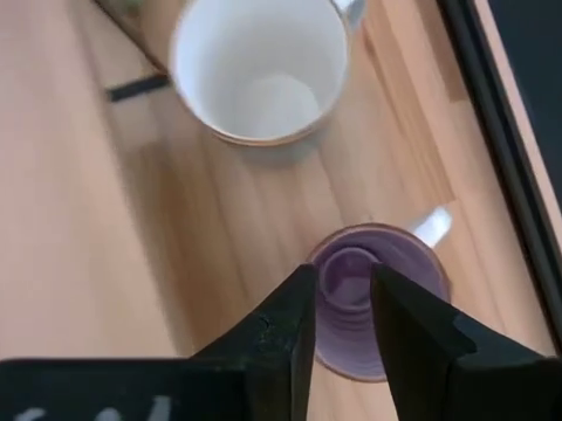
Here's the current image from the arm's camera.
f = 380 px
> The gripper should point straight at the white mug at (260, 50). How far must it move in each in-plane direction in cm? Answer in a sentence.
It needs 3.7 cm to the left and 6.5 cm up.
> Quick one: fingertip distance to the small lavender mug at (369, 243) in cm? Tell me briefly.
roughly 11.2 cm
> how far do the fingers have to go forward to get to the white mug at (260, 50)
Answer in cm. Answer in a sentence.
It's 12.0 cm.
